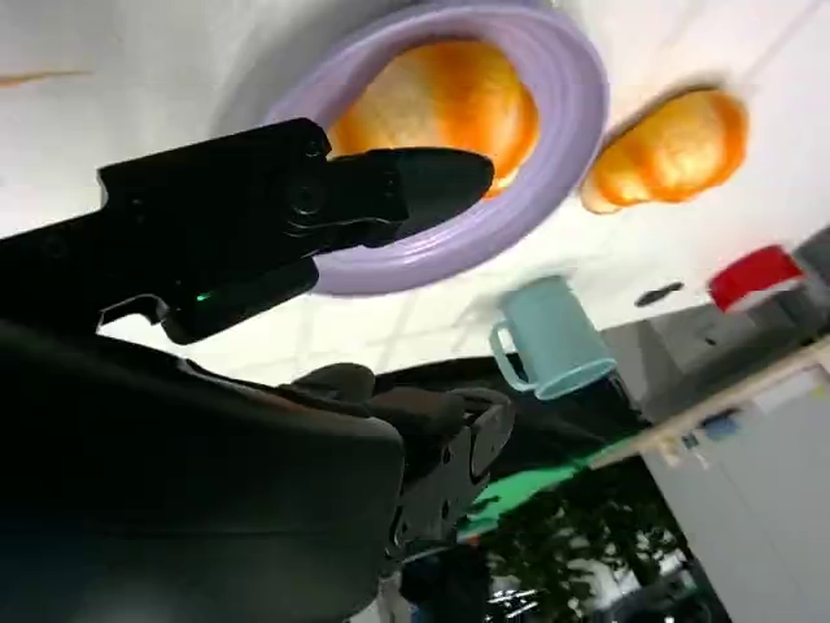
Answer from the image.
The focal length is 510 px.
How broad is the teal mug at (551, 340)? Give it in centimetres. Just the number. 9.1
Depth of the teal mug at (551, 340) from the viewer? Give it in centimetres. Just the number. 44.2
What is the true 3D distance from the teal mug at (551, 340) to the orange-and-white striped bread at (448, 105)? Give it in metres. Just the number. 0.286
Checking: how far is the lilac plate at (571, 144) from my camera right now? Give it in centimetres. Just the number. 28.2
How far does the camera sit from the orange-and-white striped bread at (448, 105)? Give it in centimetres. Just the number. 19.8
